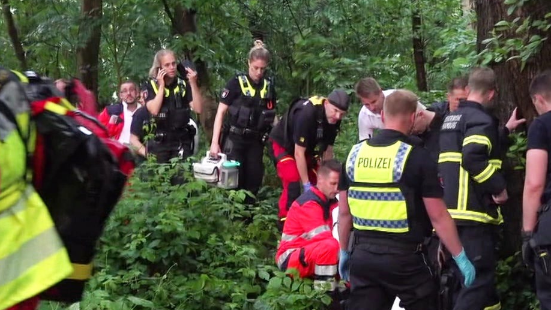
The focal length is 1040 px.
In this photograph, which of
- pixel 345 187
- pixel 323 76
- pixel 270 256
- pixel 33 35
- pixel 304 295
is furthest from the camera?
pixel 33 35

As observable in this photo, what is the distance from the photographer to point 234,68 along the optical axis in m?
16.8

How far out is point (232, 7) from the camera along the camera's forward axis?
16.6m

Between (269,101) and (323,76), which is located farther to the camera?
(323,76)

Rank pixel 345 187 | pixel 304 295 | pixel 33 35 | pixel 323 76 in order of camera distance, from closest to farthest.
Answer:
pixel 345 187
pixel 304 295
pixel 323 76
pixel 33 35

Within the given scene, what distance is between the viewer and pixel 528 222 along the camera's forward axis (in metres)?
6.86

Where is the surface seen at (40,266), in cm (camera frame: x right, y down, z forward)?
(-73, 35, 329)

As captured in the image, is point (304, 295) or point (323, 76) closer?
point (304, 295)

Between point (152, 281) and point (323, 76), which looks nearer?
point (152, 281)

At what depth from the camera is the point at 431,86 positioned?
19180 millimetres

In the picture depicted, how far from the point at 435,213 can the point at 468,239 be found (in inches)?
57.5

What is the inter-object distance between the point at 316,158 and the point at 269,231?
2.99ft

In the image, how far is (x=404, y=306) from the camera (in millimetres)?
6926

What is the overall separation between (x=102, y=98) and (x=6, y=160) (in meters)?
20.8

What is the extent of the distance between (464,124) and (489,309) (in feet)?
5.52

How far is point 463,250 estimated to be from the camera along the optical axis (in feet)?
24.1

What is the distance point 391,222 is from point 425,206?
0.81ft

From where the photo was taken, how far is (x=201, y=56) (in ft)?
49.3

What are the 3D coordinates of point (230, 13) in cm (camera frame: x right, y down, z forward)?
(-70, -221, 1641)

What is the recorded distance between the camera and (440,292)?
877 cm

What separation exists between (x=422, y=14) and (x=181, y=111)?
23.4ft

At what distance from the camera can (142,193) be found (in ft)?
31.7

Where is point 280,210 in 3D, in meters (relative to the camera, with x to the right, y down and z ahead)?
(0.06, 0.59, 11.09)
